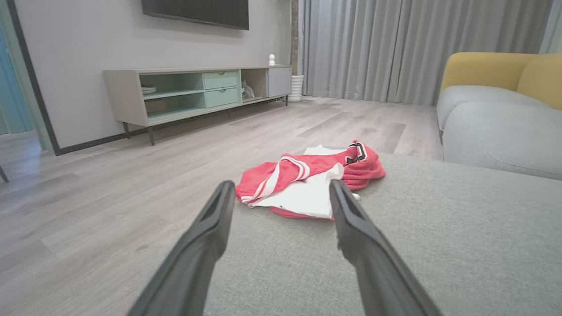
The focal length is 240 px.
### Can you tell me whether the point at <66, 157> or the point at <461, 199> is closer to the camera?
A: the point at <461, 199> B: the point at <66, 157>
A

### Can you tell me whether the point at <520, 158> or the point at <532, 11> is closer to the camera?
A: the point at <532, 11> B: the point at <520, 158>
B

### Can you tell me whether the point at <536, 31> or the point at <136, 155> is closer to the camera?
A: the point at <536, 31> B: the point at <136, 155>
B

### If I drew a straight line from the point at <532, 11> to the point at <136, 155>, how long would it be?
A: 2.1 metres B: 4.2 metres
B

